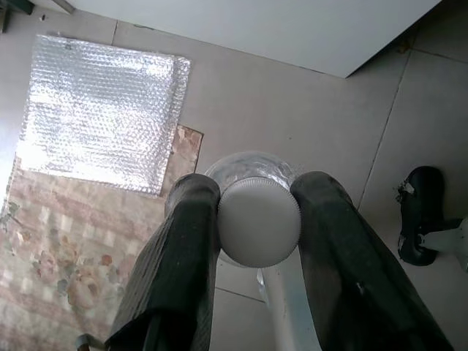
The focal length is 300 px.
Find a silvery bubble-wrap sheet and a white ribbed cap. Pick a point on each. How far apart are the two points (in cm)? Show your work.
Silvery bubble-wrap sheet: pixel (104, 104), depth ≈ 61.0 cm
White ribbed cap: pixel (259, 213), depth ≈ 8.7 cm
Offset in the image plane ≈ 32.0 cm
Depth offset = 61.0 - 8.7 = 52.3 cm
Distance = sqrt(offset in the image plane^2 + depth offset^2) = sqrt(32.0^2 + 52.3^2) = 61.3 cm
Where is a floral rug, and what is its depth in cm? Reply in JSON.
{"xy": [74, 235], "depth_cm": 67.1}
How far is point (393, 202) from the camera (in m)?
0.616
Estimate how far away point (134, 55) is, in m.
0.598
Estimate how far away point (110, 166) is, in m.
0.631
